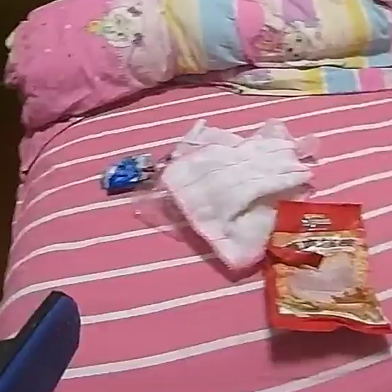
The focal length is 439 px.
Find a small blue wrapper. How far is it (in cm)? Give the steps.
Location: (124, 173)
Edges: (102, 187), (153, 162)
Span in the image = √((153 - 102)² + (187 - 162)²) = 57 px
Real span ≈ 8.7 cm
Depth = focal length × real span / span in the image = 439 × 8.7 / 57 = 67.0 cm
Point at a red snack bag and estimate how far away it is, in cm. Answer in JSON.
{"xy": [322, 269], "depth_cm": 49.6}
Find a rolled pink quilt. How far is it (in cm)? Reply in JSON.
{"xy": [326, 18], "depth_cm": 84.1}
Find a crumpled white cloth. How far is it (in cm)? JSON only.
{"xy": [237, 180], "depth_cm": 56.3}
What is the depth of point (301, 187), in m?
0.618
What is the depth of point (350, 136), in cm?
73.7
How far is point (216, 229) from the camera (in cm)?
53.3
